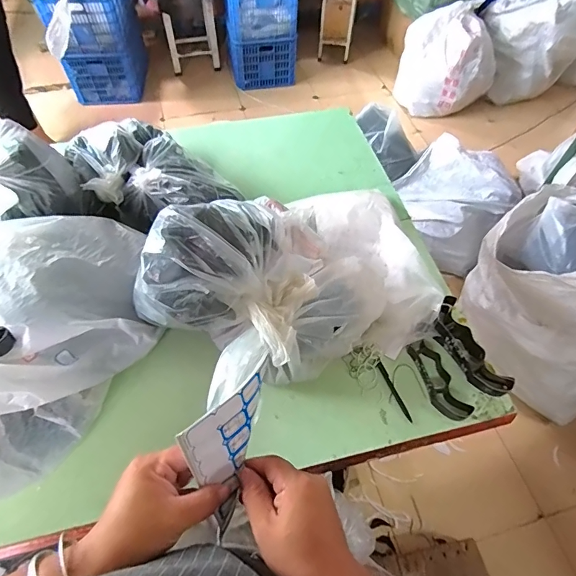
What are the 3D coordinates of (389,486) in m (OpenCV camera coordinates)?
(0.361, 0.706, 1.432)

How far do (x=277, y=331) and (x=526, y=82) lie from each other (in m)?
2.57

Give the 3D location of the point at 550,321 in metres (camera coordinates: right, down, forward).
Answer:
(0.876, 0.113, 1.341)

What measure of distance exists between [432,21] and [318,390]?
2310 mm

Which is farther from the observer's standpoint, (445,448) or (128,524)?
(445,448)

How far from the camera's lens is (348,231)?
98.4cm

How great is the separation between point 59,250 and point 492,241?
1.40m

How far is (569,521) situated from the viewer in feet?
4.46

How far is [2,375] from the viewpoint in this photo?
23.29 inches

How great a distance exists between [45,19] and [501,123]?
258.2 cm

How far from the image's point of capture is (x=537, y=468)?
146.4cm

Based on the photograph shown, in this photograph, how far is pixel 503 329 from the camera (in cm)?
146.5

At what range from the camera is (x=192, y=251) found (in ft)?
1.85

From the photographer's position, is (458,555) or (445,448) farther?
(445,448)

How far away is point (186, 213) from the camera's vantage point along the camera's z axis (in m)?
0.59

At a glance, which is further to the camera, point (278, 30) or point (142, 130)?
point (278, 30)

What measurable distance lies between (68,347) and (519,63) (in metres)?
2.74

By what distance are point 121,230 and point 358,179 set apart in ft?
2.20

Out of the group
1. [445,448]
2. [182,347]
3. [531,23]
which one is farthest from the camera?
[531,23]

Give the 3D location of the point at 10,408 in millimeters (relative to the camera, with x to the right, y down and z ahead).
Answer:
(-417, 181, 603)

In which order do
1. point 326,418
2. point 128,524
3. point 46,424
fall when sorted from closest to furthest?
1. point 128,524
2. point 46,424
3. point 326,418

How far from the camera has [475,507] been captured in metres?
1.33

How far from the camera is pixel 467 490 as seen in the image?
135.7 centimetres
